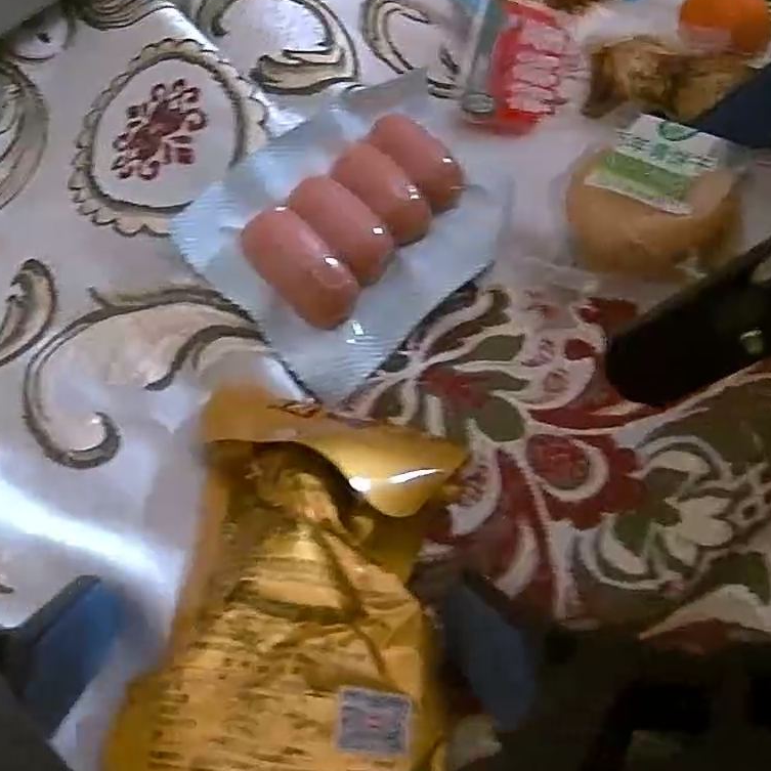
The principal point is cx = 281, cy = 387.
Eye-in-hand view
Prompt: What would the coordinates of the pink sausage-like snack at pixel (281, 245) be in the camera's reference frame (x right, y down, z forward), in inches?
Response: (0.0, -1.7, 7.7)

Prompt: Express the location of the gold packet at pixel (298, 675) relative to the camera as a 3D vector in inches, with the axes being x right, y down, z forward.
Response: (0.1, 1.9, 5.1)

